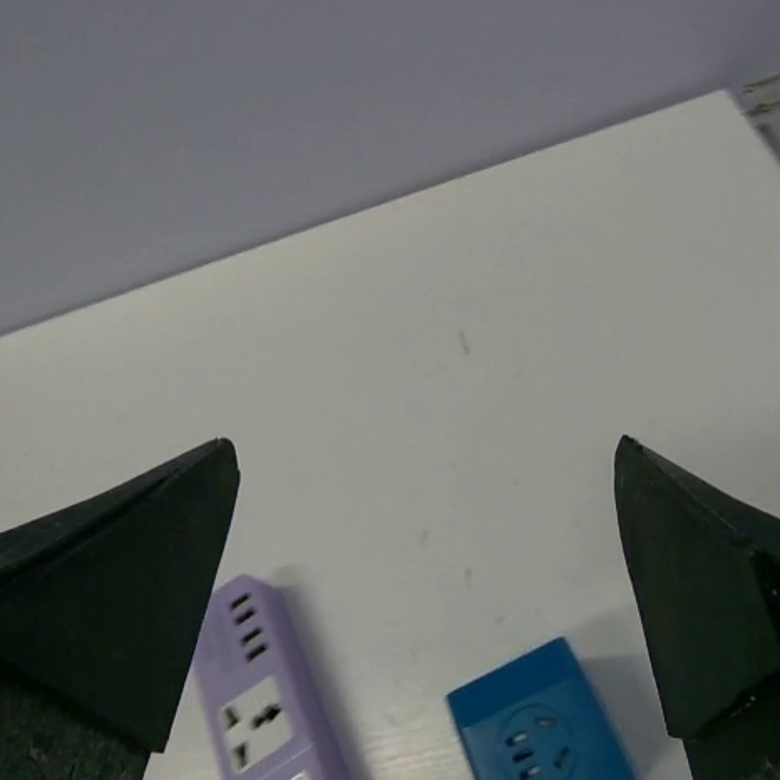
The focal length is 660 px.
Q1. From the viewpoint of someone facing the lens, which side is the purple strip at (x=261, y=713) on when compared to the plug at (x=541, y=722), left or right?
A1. Right

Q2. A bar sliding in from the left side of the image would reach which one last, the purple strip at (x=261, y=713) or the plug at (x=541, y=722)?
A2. The plug

